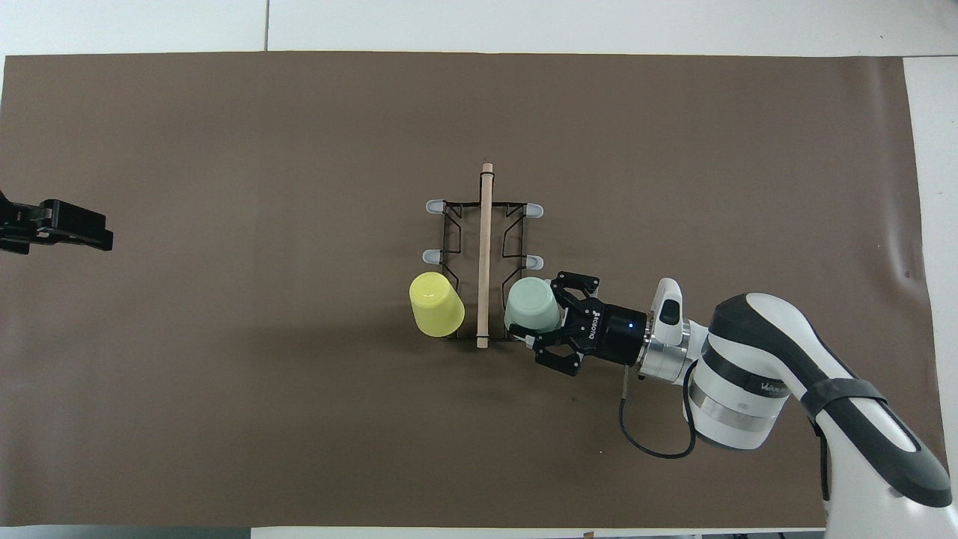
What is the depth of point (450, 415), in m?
0.836
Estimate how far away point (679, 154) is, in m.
0.880
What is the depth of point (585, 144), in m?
0.882
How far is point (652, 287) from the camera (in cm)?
85.0
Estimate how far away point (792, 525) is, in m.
0.812
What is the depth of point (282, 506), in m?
0.813
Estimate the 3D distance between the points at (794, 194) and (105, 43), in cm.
123.9
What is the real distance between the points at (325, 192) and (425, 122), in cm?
20.9
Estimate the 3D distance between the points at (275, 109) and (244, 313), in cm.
35.3
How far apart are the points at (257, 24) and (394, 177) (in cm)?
37.2
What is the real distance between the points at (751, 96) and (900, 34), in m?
0.305
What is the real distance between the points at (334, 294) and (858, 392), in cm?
70.2
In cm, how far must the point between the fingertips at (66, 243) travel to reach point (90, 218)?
9.5
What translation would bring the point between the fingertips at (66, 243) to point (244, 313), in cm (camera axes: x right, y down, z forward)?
5.9, 10.0, 29.0
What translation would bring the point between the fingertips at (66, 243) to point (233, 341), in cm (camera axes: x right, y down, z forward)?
4.3, 14.6, 28.5
